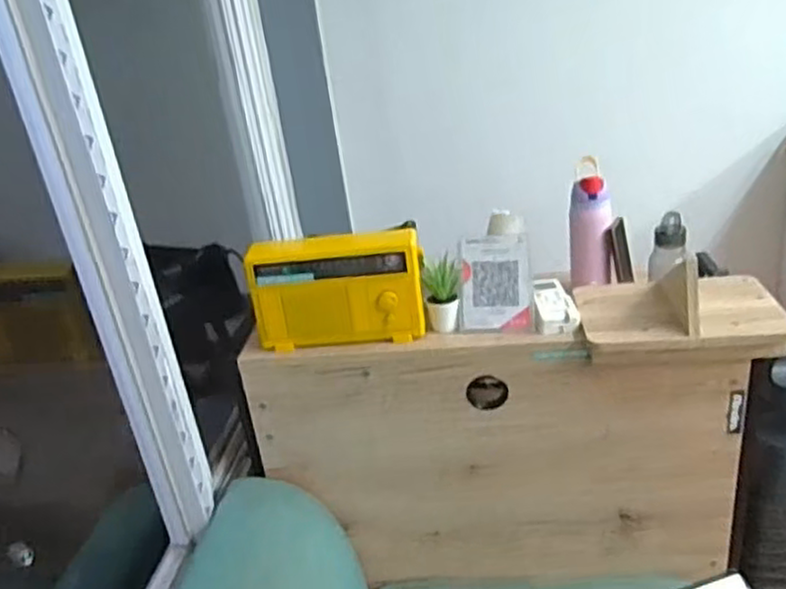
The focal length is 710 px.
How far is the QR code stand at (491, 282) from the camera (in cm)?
114.9
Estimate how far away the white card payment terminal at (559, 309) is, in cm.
118.0
